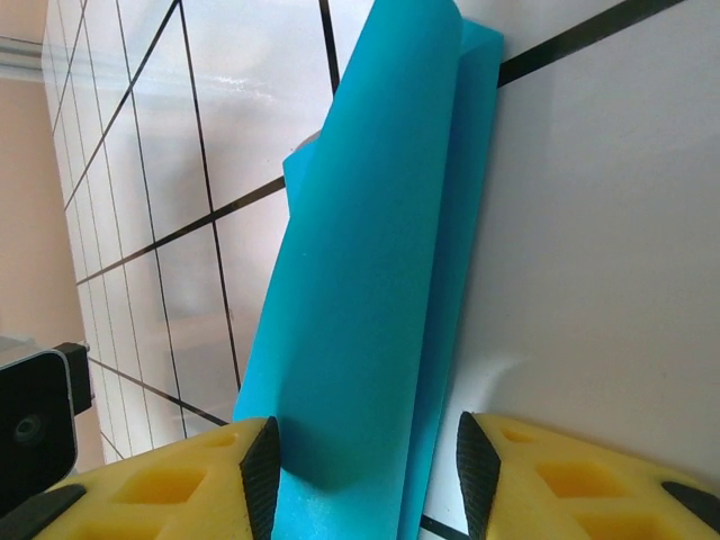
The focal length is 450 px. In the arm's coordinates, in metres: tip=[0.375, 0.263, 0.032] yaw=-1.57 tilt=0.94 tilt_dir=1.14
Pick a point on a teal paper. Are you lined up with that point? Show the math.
Teal paper: at (345, 336)
Where the gripper would land if lowered vertically: (369, 438)
Offset right in the image: about -0.001 m
Offset up in the image: about 0.022 m
Image right, in the arm's axes = (cos(yaw), sin(yaw)) = (cos(-1.57), sin(-1.57)) = (0.001, -1.000)
Image up, in the arm's axes = (-sin(yaw), cos(yaw)) = (1.000, 0.001)
Move = offset right * image right + offset up * image up = -0.001 * (0.001, -1.000) + 0.022 * (1.000, 0.001) = (0.022, 0.001) m
Goal = tip + move = (0.375, 0.263) + (0.022, 0.001) = (0.397, 0.264) m
Length of the move = sqrt(0.022^2 + 0.001^2) = 0.022 m
Lined up (within 0.02 m)? 0.022 >= 0.02, so no
